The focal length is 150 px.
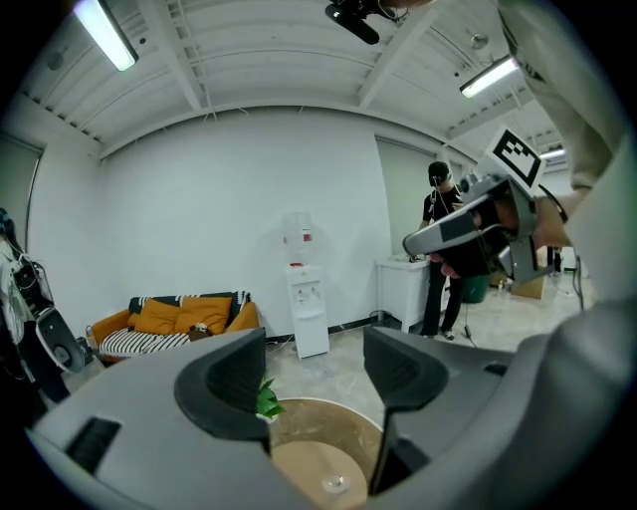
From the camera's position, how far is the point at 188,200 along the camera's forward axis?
1283 millimetres

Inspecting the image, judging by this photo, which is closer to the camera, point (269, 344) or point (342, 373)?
point (342, 373)

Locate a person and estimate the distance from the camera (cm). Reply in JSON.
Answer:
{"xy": [443, 259], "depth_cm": 15.9}

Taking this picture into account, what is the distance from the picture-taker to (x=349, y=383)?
953 millimetres

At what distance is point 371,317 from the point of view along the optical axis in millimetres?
1781

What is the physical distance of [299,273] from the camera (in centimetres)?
124.0

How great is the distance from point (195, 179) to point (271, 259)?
1.261 metres

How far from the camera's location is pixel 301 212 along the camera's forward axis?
1300mm

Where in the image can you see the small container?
[335, 484]

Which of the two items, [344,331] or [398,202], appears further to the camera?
[398,202]

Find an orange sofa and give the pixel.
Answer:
(174, 324)

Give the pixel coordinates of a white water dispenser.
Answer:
(307,299)

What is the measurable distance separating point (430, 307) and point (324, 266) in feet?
3.958

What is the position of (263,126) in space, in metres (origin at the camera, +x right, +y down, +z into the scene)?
(-0.667, -1.553, 1.413)

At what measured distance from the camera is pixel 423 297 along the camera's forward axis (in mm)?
1387

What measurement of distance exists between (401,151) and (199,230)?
312.9cm

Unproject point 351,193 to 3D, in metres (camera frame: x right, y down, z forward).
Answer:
(0.388, -0.728, 1.679)

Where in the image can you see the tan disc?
(299, 476)

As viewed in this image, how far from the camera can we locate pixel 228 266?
4.659 ft

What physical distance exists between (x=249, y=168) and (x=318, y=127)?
40.43 inches

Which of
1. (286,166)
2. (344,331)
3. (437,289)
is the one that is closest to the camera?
(437,289)

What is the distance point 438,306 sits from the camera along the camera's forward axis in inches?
49.59
